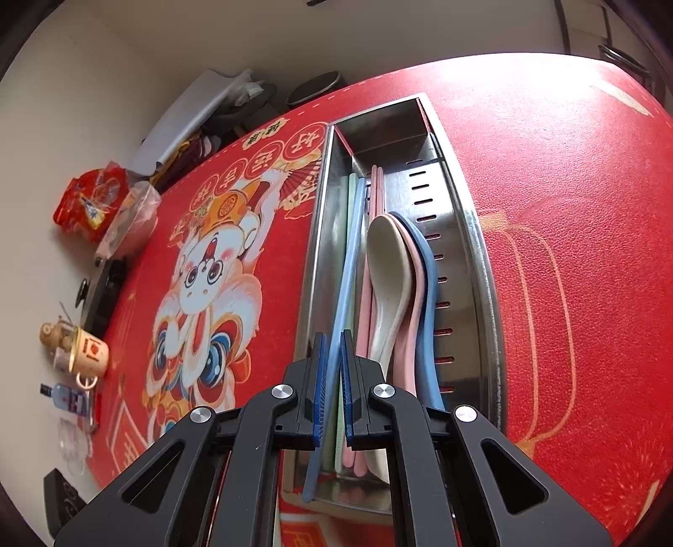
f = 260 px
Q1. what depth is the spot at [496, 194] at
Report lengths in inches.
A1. ~5.9 inches

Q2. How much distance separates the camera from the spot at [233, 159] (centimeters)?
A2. ~40.8 centimeters

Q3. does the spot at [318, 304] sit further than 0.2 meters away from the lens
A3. no

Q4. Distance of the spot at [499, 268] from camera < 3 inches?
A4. no

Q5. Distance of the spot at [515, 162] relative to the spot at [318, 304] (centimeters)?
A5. ~18.4 centimeters

